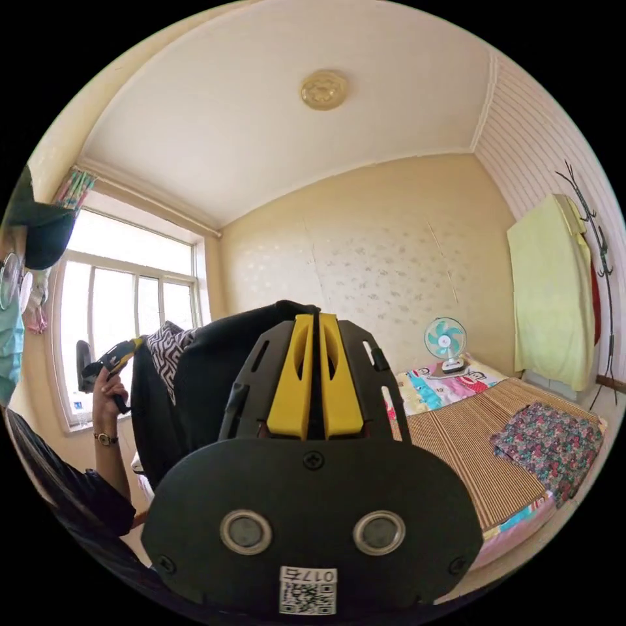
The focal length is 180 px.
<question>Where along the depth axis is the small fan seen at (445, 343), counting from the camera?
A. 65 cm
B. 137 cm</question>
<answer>B.</answer>
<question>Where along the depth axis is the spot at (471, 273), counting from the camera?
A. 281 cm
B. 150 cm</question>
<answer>B.</answer>
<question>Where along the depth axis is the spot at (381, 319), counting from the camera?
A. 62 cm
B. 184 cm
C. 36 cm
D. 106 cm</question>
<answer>B.</answer>
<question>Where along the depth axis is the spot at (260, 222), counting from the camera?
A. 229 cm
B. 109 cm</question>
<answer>A.</answer>
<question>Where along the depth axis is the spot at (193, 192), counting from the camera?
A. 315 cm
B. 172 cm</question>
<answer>B.</answer>
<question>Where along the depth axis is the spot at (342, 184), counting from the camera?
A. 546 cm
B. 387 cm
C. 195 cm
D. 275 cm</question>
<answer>C.</answer>
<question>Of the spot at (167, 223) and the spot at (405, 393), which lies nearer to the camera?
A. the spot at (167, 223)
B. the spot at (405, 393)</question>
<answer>B.</answer>
